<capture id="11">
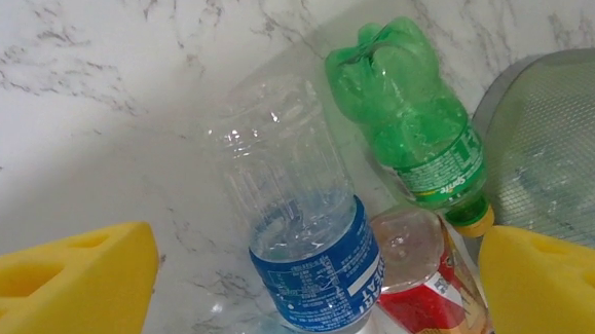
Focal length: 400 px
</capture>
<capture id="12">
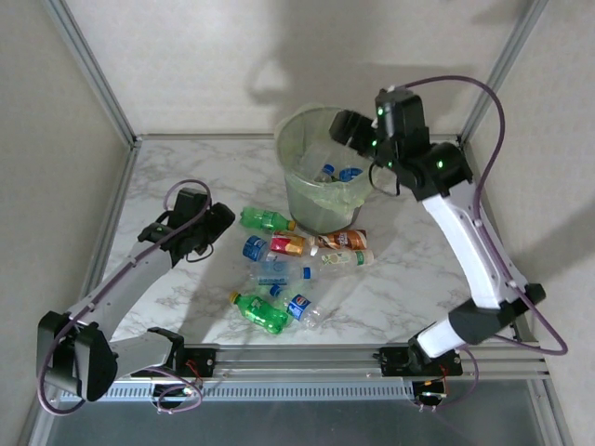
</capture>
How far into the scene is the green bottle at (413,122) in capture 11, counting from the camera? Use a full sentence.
The green bottle at (413,122) in capture 11 has a depth from the camera of 21.8 cm.
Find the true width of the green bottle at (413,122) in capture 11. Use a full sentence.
The physical width of the green bottle at (413,122) in capture 11 comes out to 5.7 cm.
